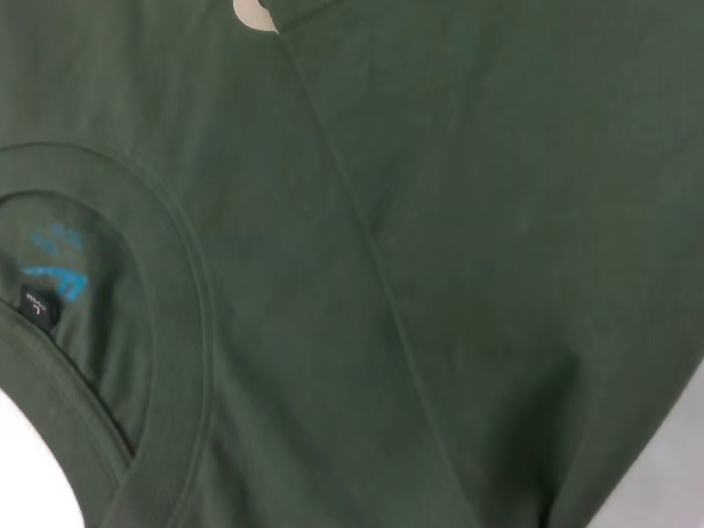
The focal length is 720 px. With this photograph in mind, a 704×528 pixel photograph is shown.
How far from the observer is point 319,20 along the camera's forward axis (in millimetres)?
269

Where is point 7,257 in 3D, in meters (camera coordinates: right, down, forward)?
(-0.143, -0.003, 0.303)

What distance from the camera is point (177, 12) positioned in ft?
0.94

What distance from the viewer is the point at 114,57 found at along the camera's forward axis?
0.30m

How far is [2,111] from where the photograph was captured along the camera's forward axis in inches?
12.25

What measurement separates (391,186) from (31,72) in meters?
0.17

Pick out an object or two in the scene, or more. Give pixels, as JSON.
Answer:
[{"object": "label", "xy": [40, 307]}]

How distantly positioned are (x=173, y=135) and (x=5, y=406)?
129mm

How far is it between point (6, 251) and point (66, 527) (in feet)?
0.38

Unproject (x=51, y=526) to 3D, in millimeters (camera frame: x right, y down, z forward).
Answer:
(-112, 98, 272)

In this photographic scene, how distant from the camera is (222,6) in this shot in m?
0.28

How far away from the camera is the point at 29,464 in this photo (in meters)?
0.28

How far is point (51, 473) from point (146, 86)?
0.510ft

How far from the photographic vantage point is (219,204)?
0.27 m

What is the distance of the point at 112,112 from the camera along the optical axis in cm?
29.5
